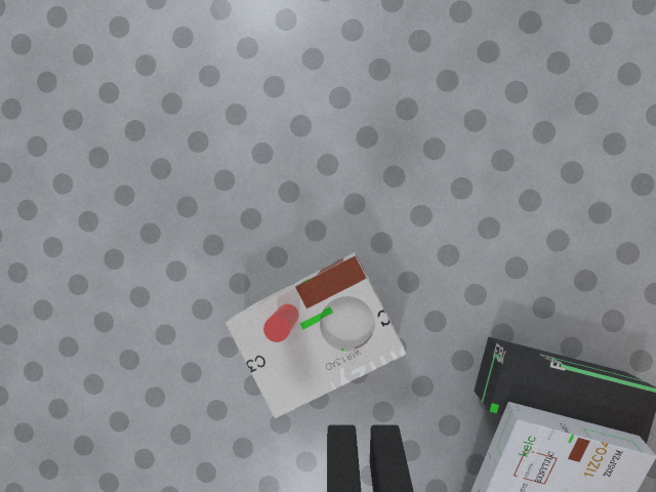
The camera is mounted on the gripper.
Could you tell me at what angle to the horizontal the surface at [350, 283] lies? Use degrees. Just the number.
0
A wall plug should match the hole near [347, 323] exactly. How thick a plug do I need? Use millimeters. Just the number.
26
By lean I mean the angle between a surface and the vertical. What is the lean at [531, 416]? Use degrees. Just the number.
14
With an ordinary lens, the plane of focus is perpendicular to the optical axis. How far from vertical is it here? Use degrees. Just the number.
86
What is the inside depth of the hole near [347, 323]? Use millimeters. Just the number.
5
